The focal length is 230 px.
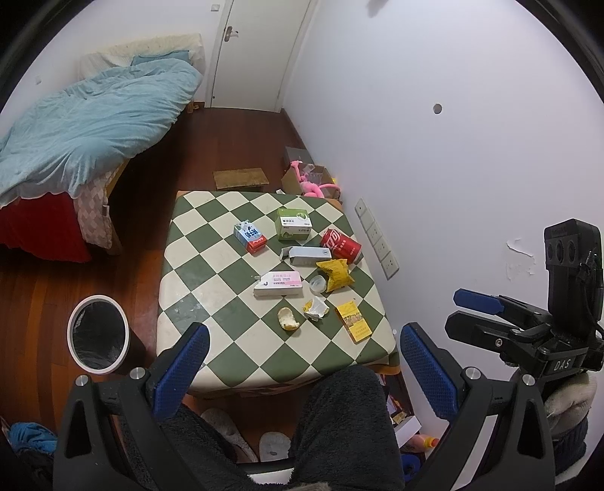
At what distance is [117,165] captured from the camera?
0.592m

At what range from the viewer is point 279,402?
2.437 ft

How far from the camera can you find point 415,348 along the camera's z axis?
94 millimetres

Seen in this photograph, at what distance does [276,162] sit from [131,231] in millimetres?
1168

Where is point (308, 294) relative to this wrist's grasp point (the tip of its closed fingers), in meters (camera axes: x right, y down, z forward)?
(0.010, 0.059, 0.437)

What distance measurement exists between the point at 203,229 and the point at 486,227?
840 millimetres

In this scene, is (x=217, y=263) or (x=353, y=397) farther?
(x=217, y=263)

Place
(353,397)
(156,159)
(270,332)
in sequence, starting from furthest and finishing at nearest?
(156,159), (270,332), (353,397)

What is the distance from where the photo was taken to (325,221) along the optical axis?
74.2 cm

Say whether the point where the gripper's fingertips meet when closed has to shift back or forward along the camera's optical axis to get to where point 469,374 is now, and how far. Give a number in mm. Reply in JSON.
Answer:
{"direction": "back", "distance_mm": 66}

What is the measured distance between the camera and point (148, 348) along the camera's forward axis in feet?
2.289

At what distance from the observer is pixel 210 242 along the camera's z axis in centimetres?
56.8

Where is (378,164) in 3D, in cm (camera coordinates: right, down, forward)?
(35.2, -44.4, 100.9)

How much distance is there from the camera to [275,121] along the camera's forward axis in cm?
223.6

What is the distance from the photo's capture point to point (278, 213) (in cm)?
62.4

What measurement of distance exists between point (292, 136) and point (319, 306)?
2.024 m

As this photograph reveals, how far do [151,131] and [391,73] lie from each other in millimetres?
1167

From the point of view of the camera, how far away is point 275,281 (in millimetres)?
522

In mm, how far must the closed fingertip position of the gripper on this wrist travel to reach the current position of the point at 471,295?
188

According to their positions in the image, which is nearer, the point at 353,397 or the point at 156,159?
the point at 353,397

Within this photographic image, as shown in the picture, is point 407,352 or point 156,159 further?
point 156,159

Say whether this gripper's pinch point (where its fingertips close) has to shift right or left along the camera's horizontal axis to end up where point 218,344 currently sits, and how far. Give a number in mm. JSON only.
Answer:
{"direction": "left", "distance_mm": 177}

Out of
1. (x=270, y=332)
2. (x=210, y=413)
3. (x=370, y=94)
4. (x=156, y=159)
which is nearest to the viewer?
(x=270, y=332)

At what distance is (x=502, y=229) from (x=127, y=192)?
1819 millimetres

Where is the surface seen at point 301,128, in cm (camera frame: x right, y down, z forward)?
(-2.6, -116.4, 187.6)

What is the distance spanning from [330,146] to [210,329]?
1365 millimetres

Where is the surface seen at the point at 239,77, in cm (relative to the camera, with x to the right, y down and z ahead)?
(-72.2, -197.5, 190.7)
